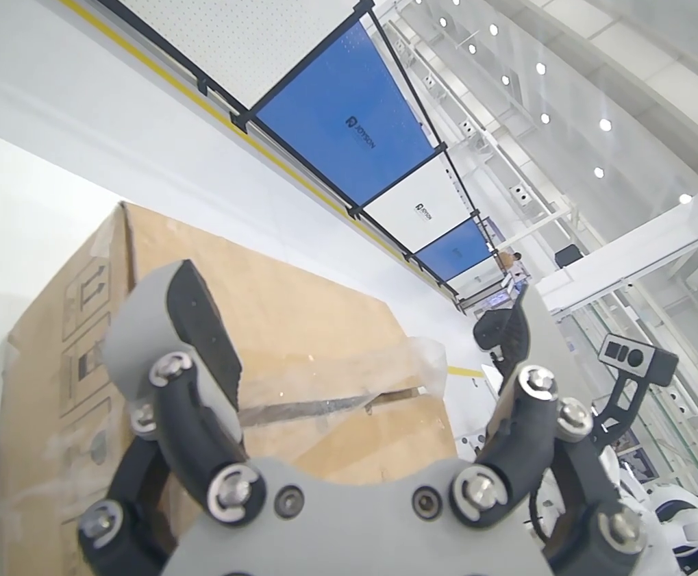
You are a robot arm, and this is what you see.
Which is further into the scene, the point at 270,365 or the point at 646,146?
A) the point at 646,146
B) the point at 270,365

A

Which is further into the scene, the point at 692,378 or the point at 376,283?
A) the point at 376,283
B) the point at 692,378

B

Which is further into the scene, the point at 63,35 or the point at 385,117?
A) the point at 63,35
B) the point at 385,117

B

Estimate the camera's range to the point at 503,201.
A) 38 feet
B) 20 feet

B

